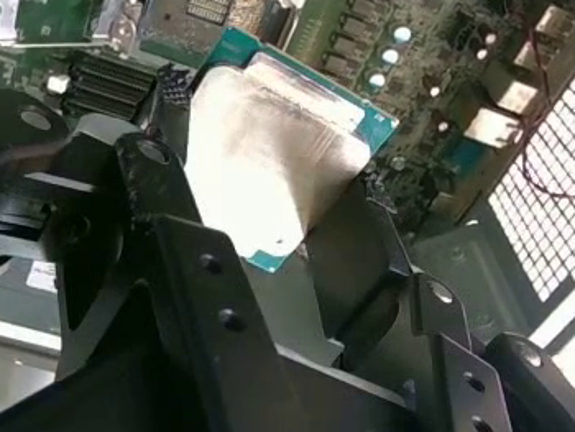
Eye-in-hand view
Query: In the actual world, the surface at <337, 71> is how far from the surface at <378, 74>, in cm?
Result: Somewhere around 2.1 centimeters.
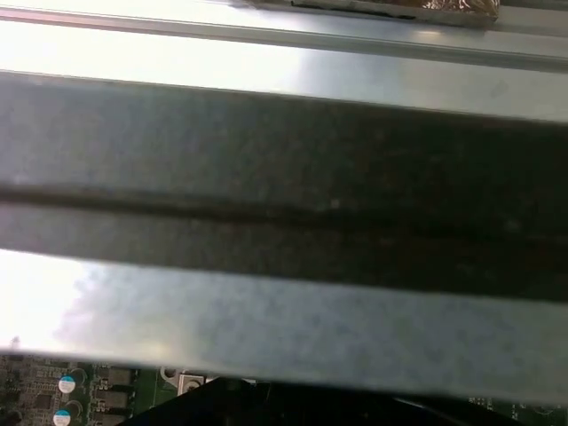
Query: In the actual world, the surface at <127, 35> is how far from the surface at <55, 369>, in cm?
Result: Somewhere around 18.5 centimeters.
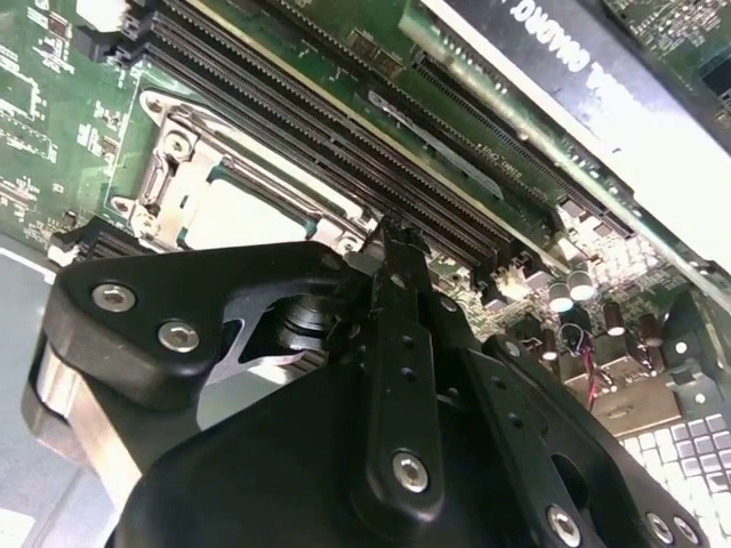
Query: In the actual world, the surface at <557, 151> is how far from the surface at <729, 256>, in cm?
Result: Somewhere around 3.5 centimeters.
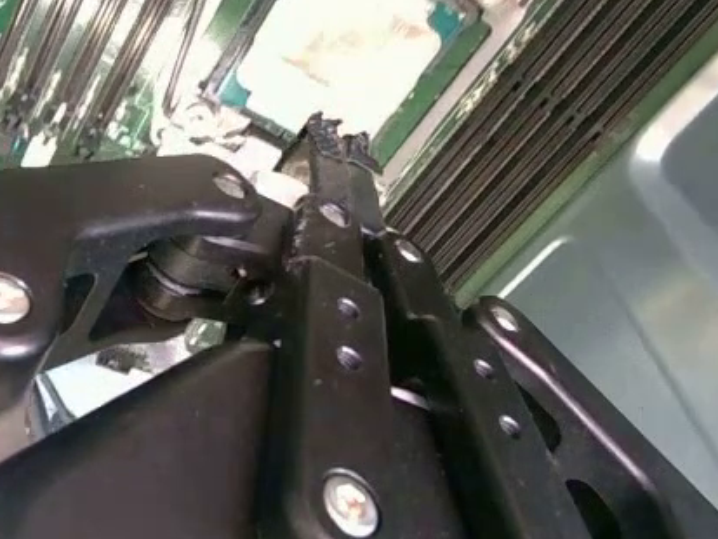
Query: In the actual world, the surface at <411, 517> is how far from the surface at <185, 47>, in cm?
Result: Somewhere around 13.8 centimeters.
